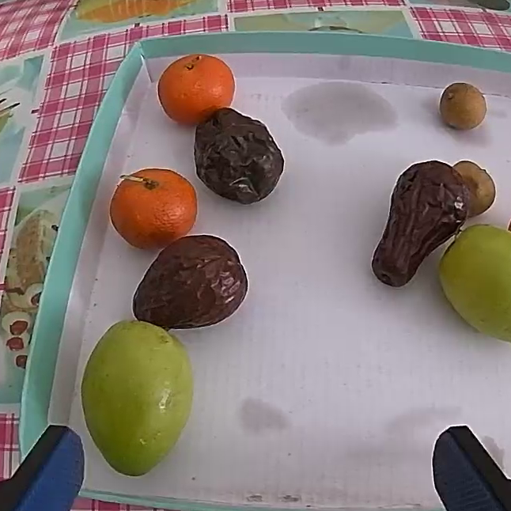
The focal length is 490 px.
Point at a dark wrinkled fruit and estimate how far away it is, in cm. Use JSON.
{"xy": [198, 282], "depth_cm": 17.4}
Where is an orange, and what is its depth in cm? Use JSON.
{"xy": [193, 86], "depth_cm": 22.0}
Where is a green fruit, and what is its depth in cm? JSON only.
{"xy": [496, 282], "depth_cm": 16.2}
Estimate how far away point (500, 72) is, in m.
0.237
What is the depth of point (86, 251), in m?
0.202
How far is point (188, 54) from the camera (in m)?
0.249
